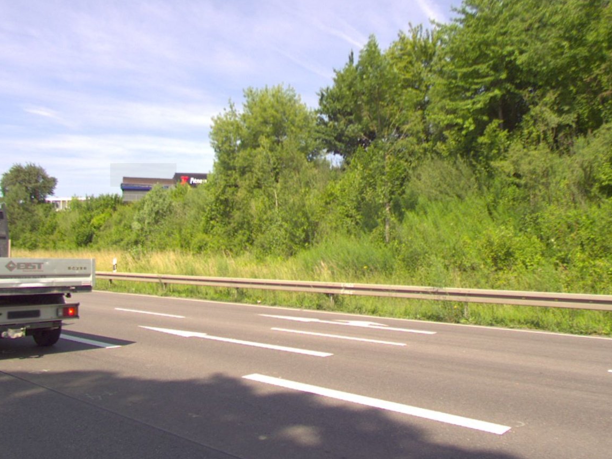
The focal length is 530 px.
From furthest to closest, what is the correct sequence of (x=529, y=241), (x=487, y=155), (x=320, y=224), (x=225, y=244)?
(x=225, y=244), (x=320, y=224), (x=487, y=155), (x=529, y=241)

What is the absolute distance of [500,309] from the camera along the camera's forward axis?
1504 cm

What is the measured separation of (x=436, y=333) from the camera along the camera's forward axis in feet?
35.3

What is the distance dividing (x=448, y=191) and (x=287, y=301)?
10774mm

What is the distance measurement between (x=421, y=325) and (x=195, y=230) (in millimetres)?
33105

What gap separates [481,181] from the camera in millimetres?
24414

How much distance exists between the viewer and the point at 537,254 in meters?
17.4

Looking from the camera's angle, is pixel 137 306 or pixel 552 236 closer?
pixel 137 306

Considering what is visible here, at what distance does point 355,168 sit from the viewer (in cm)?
3044

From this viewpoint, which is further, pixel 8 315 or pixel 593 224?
pixel 593 224

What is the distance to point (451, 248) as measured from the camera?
1897cm

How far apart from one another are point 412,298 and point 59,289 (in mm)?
8917

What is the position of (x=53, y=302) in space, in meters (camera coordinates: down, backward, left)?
(1.05, -7.68, 3.73)

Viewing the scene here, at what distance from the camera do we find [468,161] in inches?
1033

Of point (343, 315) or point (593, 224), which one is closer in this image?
point (343, 315)

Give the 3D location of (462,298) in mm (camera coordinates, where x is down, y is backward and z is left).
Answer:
(1602, -12886, -3711)

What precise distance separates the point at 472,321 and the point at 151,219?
134 ft

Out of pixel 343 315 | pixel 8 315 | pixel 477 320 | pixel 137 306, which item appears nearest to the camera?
pixel 8 315

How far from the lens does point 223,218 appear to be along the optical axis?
38869 millimetres

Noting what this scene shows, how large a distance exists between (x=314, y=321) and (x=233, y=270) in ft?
38.5

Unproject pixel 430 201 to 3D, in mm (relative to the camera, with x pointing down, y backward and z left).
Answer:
(-1343, -26906, -6156)

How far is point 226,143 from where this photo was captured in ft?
165

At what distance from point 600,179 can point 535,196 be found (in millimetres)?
4999
